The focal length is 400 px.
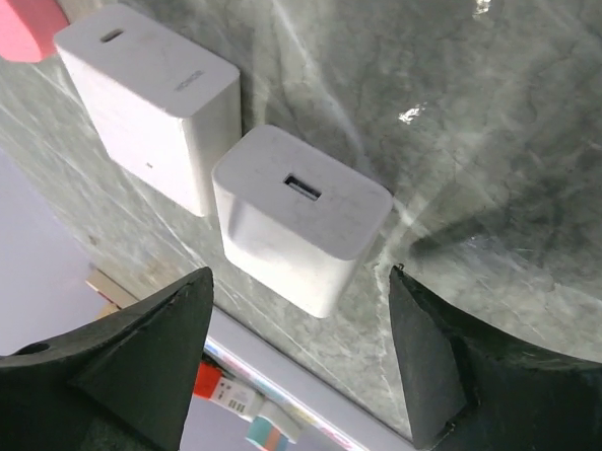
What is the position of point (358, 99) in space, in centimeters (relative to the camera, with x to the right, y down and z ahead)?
(1.6, -3.4, 10.8)

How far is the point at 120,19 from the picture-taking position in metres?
0.13

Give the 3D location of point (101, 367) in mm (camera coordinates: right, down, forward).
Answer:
(-36, 26, 73)

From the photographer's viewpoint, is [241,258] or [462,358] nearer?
[462,358]

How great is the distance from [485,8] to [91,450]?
0.363 feet

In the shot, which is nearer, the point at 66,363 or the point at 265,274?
the point at 66,363

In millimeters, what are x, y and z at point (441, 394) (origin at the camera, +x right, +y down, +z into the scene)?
(30, 37, 84)

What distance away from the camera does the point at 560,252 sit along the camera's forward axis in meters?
0.11

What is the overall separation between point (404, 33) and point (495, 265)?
77mm

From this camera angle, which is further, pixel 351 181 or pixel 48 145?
pixel 48 145

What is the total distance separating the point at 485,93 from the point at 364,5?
3.3 cm

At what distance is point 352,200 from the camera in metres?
0.12

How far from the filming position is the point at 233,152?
13.0 centimetres

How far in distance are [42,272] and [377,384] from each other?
58.8 centimetres

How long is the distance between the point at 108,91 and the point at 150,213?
0.18 metres

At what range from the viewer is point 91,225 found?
0.47 metres

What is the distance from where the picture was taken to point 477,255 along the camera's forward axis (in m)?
0.13

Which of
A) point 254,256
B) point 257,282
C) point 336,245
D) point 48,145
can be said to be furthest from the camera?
point 48,145

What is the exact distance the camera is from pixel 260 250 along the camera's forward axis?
0.460 feet

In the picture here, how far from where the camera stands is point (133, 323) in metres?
0.09

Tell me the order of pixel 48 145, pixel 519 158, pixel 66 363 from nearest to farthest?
pixel 66 363 → pixel 519 158 → pixel 48 145

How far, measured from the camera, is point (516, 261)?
0.390ft

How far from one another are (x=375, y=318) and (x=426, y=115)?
5.24 inches
